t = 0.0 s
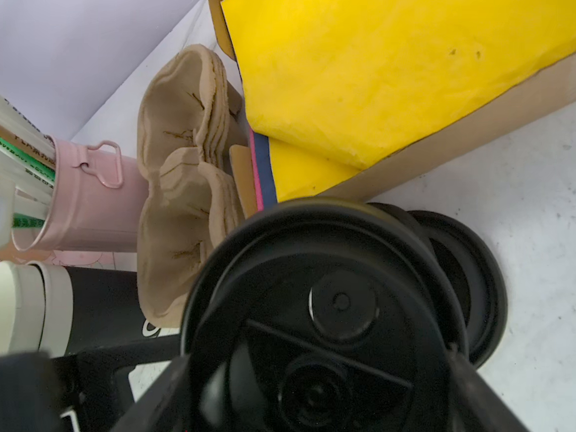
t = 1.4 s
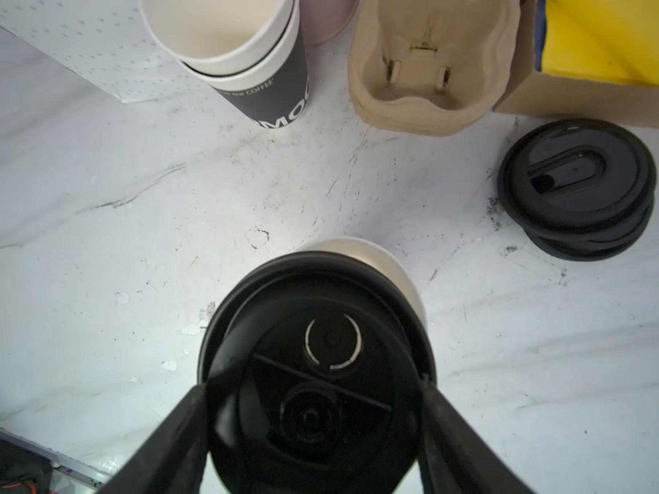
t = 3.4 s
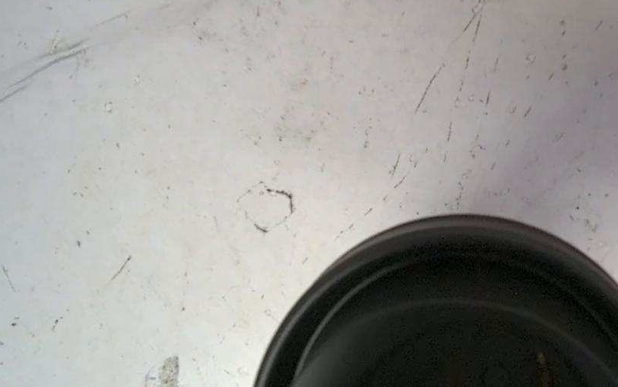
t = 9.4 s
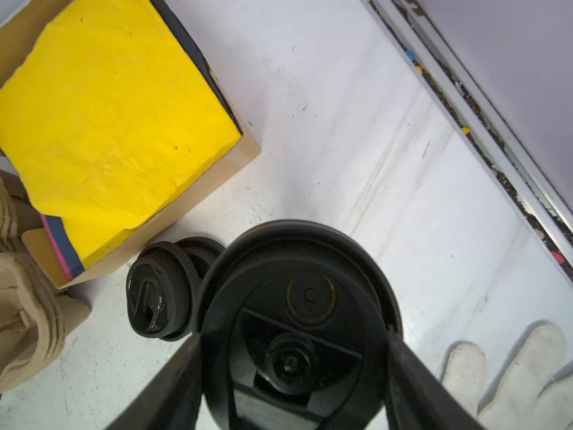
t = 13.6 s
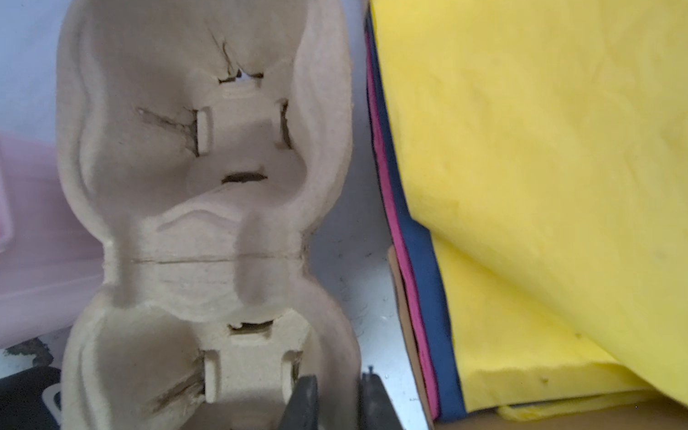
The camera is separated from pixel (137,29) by 4.5 inches.
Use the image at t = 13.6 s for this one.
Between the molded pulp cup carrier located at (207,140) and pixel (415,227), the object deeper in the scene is the molded pulp cup carrier located at (207,140).
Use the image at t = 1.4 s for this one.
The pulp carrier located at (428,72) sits 9.1 inches from the camera.
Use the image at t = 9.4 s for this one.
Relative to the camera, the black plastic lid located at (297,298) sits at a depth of 3.5 inches.
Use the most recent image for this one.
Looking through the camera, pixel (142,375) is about 4.5 inches away.
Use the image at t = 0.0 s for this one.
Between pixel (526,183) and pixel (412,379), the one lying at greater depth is pixel (526,183).
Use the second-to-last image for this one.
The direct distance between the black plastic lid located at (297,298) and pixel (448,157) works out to 8.5 inches.
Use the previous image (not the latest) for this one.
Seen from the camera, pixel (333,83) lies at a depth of 9.3 inches.
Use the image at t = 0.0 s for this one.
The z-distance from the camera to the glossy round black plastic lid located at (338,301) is 3.5 inches.
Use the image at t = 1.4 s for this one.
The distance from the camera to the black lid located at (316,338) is 3.6 inches.
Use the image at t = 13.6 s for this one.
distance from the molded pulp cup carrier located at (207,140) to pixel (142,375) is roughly 3.8 inches
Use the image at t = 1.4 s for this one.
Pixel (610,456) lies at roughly 9.4 inches from the camera.
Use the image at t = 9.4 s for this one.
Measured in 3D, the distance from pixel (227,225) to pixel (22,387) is 11.7 inches.
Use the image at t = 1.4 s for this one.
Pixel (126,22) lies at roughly 7.1 inches from the camera.
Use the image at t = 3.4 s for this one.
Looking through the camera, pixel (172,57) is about 10.0 inches away.
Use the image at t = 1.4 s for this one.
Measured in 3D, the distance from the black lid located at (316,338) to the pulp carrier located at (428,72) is 9.1 inches.
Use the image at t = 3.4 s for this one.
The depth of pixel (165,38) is 10.1 inches.
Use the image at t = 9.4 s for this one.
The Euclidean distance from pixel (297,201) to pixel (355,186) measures 2.3 inches.
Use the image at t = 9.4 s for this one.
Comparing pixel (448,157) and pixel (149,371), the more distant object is pixel (149,371).
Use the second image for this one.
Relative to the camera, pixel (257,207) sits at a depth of 10.6 inches.
